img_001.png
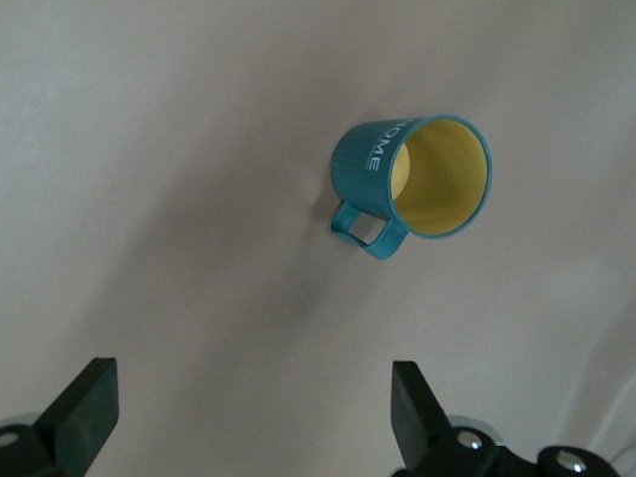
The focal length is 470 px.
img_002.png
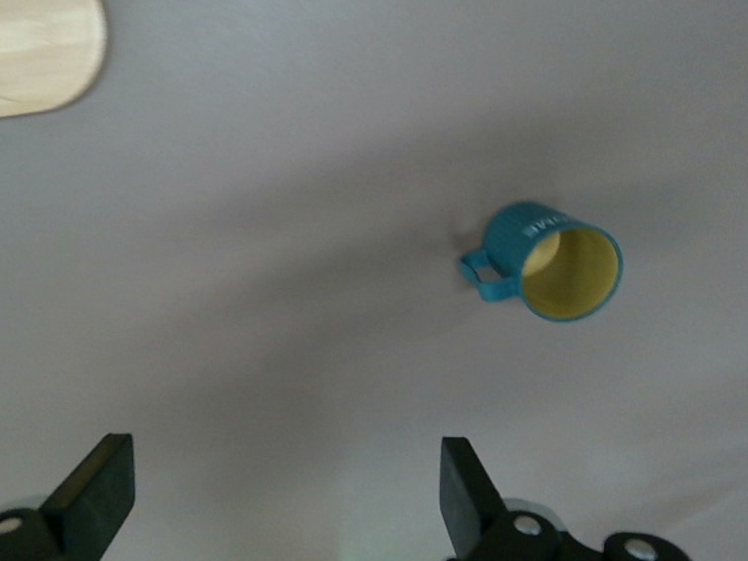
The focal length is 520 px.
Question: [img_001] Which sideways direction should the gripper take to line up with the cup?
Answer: right

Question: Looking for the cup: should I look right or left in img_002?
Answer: right

